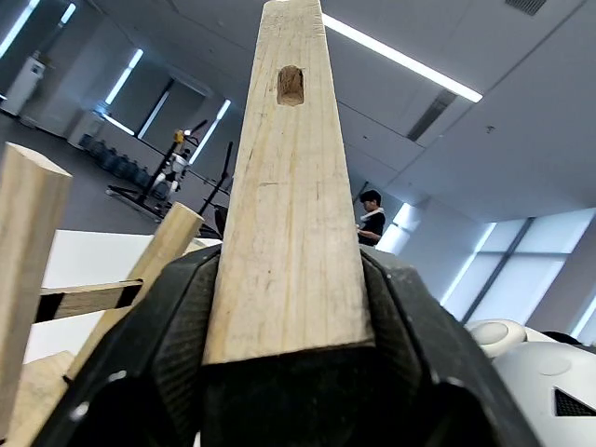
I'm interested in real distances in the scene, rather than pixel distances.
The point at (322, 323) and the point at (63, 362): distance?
Around 15.7 in.

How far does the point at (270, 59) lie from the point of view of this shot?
I'd say 5.1 in.

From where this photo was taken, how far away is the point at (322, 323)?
It's roughly 2.7 in from the lens.

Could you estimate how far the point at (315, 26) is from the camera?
5.6 in, roughly.

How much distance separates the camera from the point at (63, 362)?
Close to 12.8 in.

